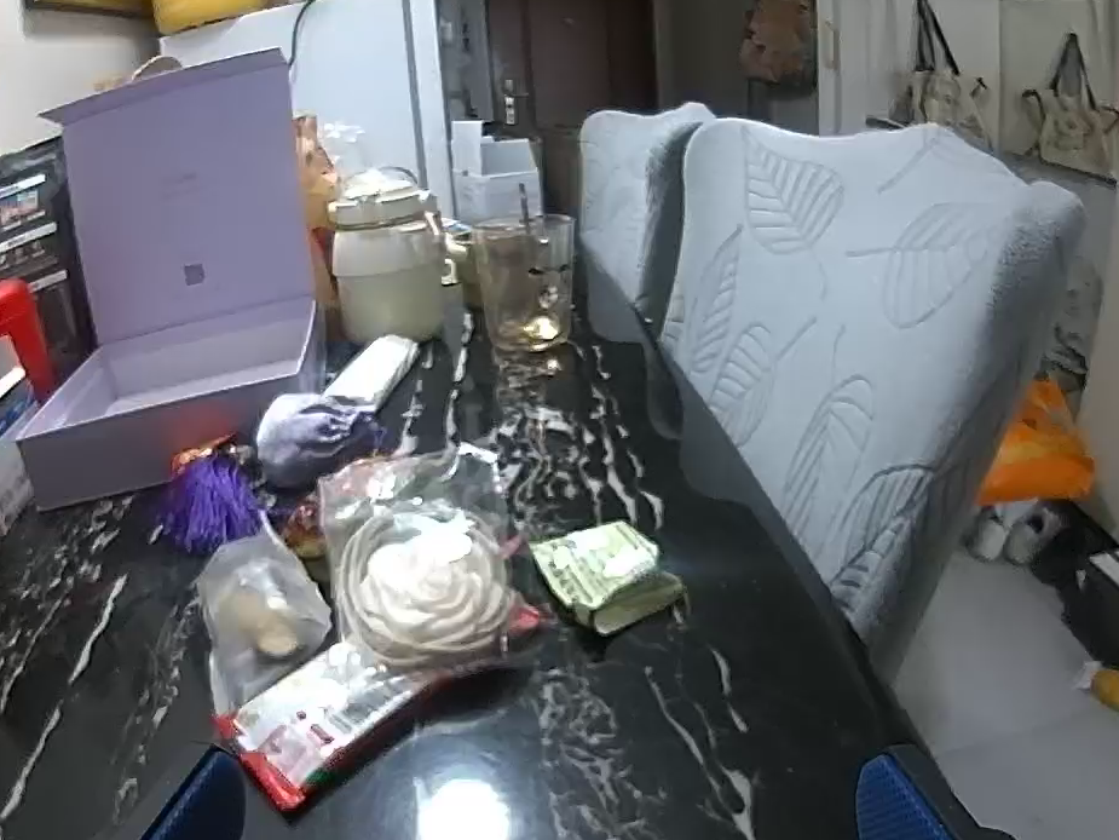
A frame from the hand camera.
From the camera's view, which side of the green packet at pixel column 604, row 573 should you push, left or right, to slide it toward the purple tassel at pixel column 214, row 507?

right

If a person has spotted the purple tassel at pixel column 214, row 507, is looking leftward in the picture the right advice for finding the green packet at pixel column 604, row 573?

no

